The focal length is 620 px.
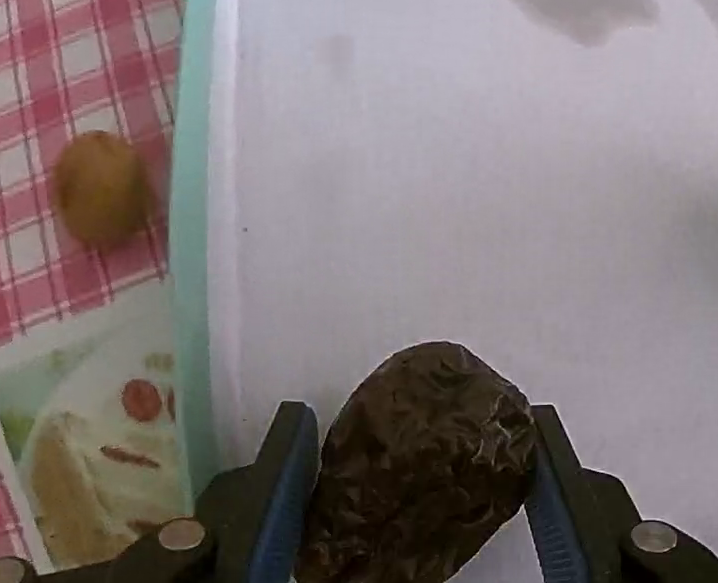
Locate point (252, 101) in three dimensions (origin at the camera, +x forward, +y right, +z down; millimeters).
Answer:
(152, -28, -49)

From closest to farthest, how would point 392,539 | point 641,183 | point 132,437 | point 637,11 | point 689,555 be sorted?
point 689,555, point 392,539, point 132,437, point 641,183, point 637,11

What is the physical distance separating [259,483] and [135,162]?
0.262 ft

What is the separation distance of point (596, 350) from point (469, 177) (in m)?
0.05

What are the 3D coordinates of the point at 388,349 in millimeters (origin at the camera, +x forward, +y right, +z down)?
(137, 7, 13)

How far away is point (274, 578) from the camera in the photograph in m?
0.08

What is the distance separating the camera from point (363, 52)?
0.16 metres

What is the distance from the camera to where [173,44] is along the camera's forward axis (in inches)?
6.16

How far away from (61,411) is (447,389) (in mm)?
88

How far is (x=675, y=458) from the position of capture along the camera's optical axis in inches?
5.31

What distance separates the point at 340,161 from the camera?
0.15 m

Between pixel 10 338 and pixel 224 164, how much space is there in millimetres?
68

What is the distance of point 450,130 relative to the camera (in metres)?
0.15

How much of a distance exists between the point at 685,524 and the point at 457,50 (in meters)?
0.14

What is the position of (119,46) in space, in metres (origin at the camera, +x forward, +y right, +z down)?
(0.155, -0.069, -0.068)

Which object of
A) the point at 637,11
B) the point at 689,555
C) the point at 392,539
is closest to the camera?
the point at 689,555

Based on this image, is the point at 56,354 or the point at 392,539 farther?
the point at 56,354

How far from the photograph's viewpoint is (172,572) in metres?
0.07

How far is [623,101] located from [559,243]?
2.15 inches

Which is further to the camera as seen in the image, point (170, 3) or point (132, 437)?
point (170, 3)

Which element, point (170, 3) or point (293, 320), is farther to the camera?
point (170, 3)

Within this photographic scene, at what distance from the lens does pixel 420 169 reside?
0.15m

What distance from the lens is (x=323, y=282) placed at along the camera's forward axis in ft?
0.46
